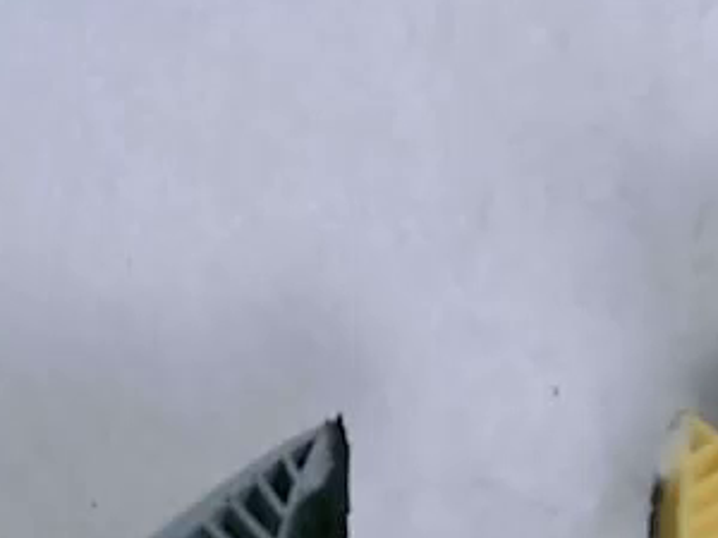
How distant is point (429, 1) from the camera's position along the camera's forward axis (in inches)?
8.44

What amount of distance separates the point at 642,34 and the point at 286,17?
7.0 cm

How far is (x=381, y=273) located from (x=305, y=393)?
2.6 centimetres

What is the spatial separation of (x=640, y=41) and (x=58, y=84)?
11.2 cm

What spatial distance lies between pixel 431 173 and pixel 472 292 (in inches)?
0.96

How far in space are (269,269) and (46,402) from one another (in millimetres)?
45

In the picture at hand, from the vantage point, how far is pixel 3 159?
206 millimetres

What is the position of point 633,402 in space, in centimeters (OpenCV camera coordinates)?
(4.9, 2.4, 19.3)

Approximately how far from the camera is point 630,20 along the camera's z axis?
214 millimetres

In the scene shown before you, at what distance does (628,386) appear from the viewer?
0.19 meters

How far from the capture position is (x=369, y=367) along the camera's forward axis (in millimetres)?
195

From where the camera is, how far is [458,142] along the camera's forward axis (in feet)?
0.68

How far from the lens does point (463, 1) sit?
0.21 m

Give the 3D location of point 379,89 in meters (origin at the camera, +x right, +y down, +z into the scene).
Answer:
(0.004, -0.034, 0.209)

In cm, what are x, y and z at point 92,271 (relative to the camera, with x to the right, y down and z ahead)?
(-4.8, 0.0, 20.0)

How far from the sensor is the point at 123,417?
0.19m

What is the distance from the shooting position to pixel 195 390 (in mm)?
194

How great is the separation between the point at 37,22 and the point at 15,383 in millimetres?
70
